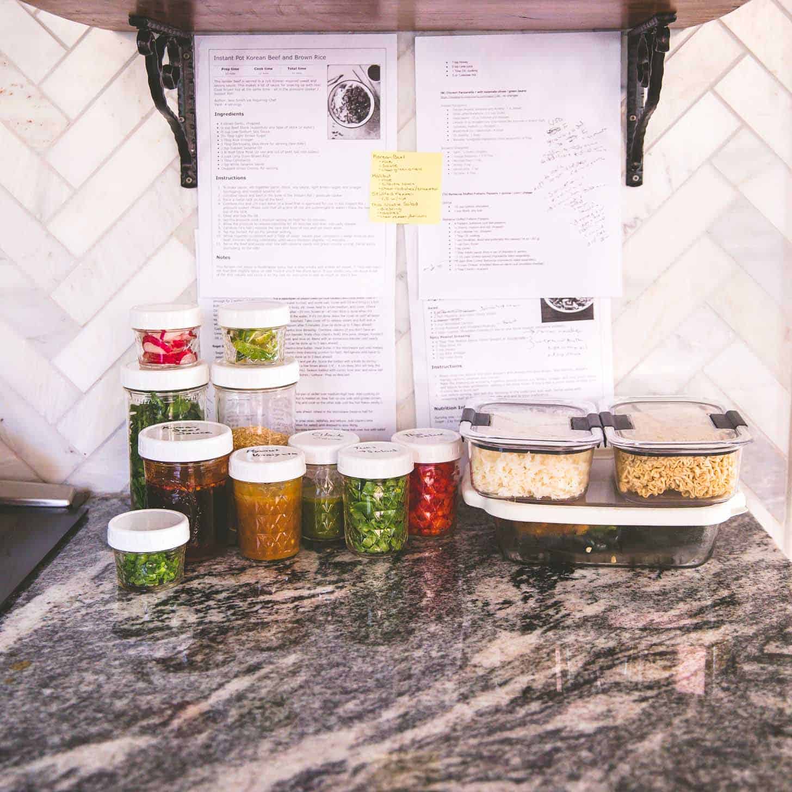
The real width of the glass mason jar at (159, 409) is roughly 0.09 metres.
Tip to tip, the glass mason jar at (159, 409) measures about 0.14 metres.
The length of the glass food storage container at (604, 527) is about 0.26 metres.
